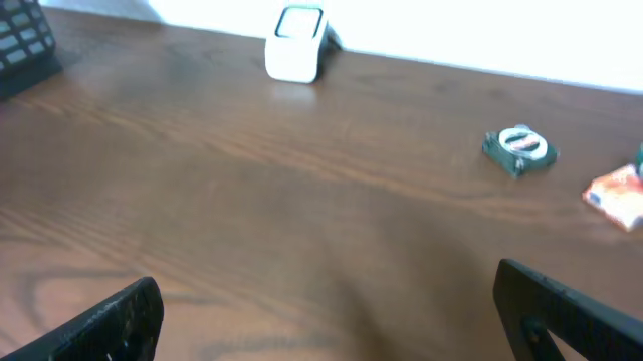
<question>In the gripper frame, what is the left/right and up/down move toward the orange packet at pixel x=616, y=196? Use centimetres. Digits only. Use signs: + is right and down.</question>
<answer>32.0, 9.0</answer>
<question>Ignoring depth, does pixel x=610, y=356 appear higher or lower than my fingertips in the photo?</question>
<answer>lower</answer>
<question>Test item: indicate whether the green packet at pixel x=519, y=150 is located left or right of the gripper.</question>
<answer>right</answer>
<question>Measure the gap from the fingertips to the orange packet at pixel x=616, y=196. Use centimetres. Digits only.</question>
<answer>41.0</answer>
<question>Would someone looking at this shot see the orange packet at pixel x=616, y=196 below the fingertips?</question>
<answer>no</answer>
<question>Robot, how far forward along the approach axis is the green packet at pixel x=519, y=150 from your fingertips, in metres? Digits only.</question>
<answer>0.310</answer>
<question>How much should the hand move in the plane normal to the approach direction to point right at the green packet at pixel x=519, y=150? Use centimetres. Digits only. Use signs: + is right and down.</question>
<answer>24.8, 6.4</answer>
